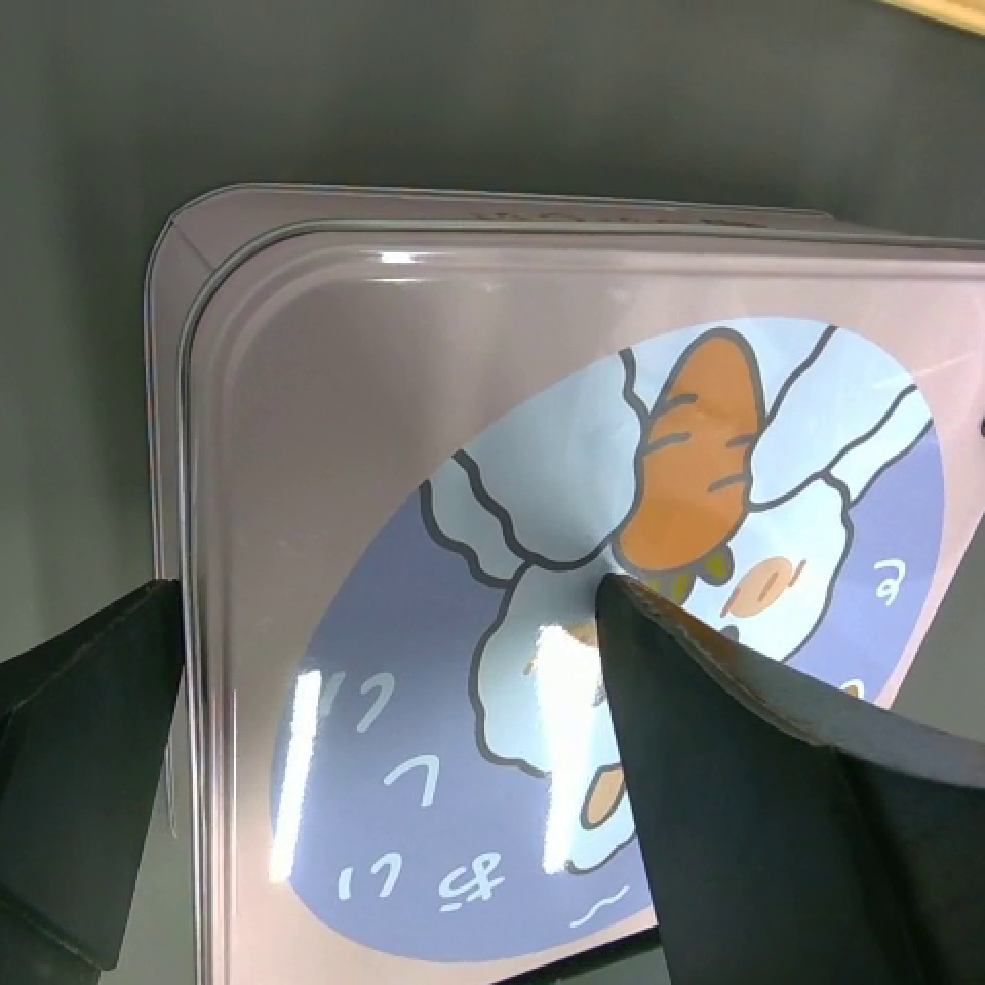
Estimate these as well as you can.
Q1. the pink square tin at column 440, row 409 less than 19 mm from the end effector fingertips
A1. no

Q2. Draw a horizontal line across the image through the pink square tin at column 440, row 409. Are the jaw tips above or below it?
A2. below

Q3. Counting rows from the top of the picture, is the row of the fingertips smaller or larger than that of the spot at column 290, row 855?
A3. smaller

